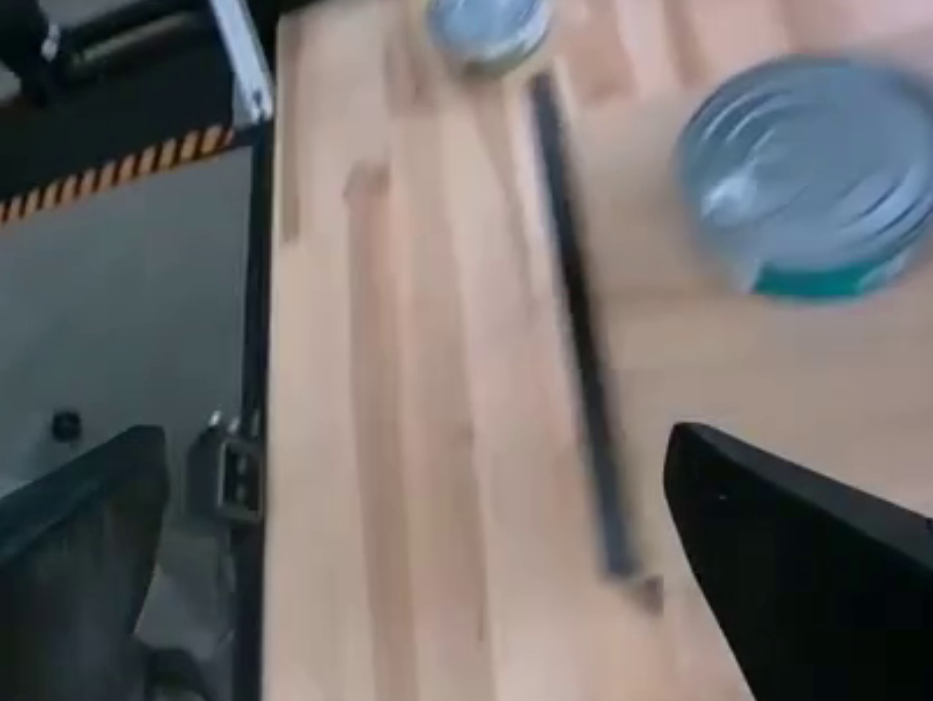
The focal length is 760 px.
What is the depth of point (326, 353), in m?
0.523
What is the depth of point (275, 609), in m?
0.467
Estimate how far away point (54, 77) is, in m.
0.728
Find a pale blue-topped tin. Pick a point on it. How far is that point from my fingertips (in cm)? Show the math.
Where the fingertips would meet: at (434, 465), depth ~ 10.9 cm
Pale blue-topped tin: at (820, 168), depth ~ 25.6 cm
Ahead = object depth - fingertip depth = 25.6 - 10.9 = 14.7 cm
Right of the fingertips ~ 14.6 cm
Down from the fingertips ~ -7.6 cm
Distance = sqrt(ahead**2 + right**2 + down**2) = sqrt(14.7**2 + 14.6**2 + (-7.6)**2) = 22.1 cm
